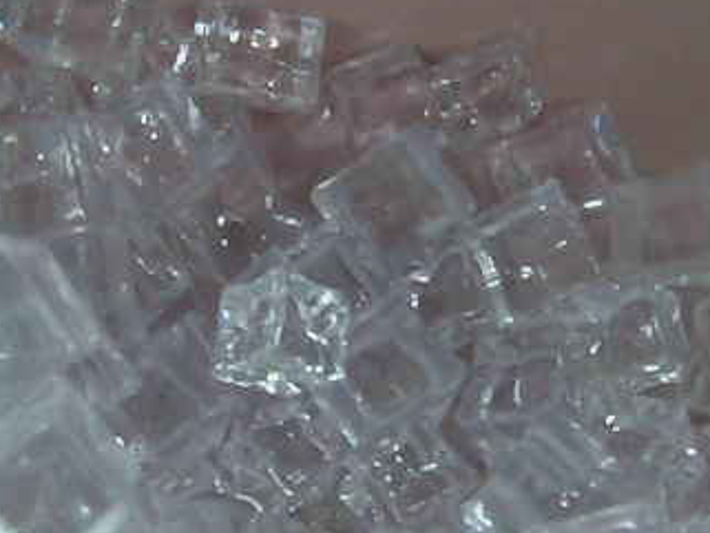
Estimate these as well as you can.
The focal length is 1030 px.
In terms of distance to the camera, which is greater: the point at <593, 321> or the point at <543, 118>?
The point at <543, 118> is further.

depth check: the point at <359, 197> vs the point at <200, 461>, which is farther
The point at <359, 197> is the more distant one.

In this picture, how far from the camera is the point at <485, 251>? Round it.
The camera is 21cm from the point at <485, 251>.

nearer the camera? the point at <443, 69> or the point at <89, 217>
It looks like the point at <89, 217> is nearer.

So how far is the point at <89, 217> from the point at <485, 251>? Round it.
Just about 8cm.

